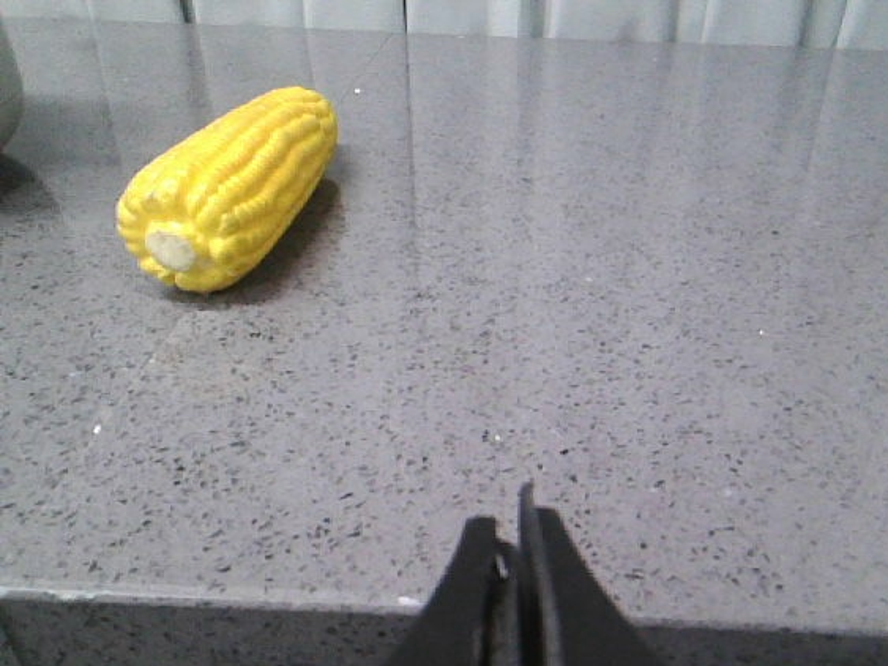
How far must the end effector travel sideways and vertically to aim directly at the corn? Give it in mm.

I'd say 108 millimetres left and 23 millimetres up.

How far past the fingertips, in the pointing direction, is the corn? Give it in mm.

172 millimetres more.

